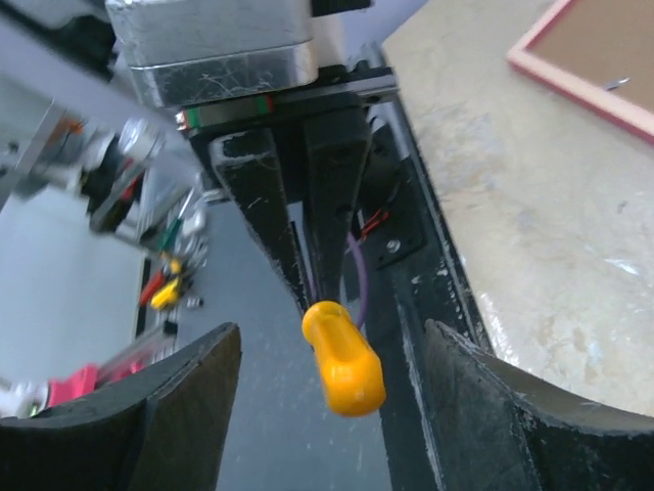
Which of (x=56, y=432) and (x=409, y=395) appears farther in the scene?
(x=409, y=395)

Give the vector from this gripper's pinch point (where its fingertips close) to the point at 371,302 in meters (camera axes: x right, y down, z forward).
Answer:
(0.049, 0.035, 0.348)

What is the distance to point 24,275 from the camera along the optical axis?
7.930 ft

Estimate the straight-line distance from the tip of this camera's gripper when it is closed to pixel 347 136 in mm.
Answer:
66

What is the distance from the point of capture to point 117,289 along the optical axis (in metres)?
2.735

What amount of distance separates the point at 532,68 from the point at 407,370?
332 millimetres

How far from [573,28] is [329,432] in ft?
1.586

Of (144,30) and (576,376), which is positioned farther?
(576,376)

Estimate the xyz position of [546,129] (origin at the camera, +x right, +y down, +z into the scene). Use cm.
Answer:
(21.1, -11.1, 42.1)

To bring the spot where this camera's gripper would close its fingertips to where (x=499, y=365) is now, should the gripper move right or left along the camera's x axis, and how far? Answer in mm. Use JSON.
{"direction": "right", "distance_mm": 37}

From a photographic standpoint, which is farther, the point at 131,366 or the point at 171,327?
the point at 131,366

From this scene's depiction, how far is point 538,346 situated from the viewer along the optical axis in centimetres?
35.2

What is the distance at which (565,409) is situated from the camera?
2.84 inches

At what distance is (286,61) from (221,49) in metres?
0.014

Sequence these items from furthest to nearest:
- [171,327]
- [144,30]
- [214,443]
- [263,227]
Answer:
[171,327] > [263,227] > [214,443] > [144,30]

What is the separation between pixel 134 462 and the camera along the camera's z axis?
0.071 meters

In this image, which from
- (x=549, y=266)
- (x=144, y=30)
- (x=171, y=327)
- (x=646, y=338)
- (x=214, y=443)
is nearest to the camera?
(x=144, y=30)

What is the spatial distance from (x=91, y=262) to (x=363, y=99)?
2947 millimetres

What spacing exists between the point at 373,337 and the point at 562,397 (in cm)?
40.0

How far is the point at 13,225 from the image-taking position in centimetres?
252.2

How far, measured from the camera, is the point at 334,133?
152mm

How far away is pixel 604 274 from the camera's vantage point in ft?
1.107

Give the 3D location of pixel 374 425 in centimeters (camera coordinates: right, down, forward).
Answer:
(4.7, 17.6, 43.0)

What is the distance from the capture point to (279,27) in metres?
0.095

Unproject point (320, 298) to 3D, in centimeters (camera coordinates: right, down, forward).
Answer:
(-0.3, 2.4, 20.3)

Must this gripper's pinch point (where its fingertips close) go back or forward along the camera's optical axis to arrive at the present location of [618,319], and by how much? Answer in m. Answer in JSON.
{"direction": "forward", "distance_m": 0.172}

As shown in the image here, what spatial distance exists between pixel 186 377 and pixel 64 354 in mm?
2693
